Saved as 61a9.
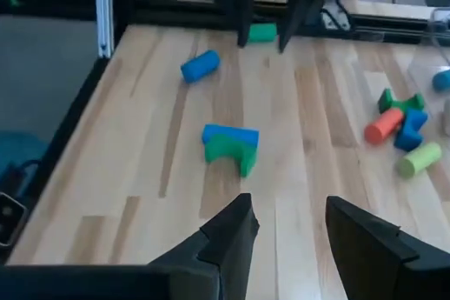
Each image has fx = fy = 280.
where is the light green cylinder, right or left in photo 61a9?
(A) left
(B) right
B
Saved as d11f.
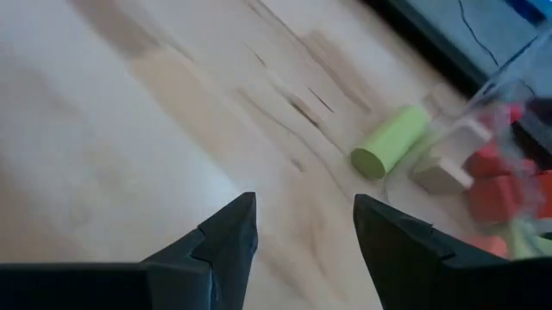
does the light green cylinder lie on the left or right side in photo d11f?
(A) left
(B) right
B
